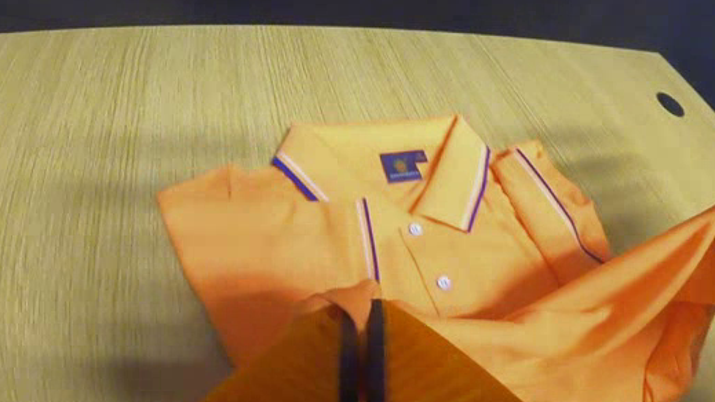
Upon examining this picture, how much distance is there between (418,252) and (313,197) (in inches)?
3.30

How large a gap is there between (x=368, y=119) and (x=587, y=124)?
25.6 centimetres

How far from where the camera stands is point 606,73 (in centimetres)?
51.9

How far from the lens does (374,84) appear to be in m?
0.40

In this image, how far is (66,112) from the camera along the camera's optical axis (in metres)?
0.31

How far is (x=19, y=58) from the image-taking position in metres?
0.33

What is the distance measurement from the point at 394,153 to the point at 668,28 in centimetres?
58.8

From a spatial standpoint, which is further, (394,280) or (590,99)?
(590,99)

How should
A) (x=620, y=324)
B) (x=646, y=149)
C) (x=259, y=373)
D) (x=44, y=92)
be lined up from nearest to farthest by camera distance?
(x=259, y=373) < (x=620, y=324) < (x=44, y=92) < (x=646, y=149)

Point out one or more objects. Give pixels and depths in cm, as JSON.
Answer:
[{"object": "orange polo shirt", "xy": [427, 240], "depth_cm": 30.7}, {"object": "wooden table", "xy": [28, 240], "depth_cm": 24.4}]

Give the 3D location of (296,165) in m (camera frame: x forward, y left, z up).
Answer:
(0.313, 0.043, 0.028)

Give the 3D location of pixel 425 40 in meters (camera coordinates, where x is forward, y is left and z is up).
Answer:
(0.465, -0.078, 0.205)

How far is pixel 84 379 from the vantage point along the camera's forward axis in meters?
0.21

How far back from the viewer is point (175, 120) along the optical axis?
329mm

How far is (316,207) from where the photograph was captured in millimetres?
301

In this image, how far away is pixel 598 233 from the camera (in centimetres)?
34.0

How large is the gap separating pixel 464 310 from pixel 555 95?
0.32m

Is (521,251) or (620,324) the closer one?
(620,324)
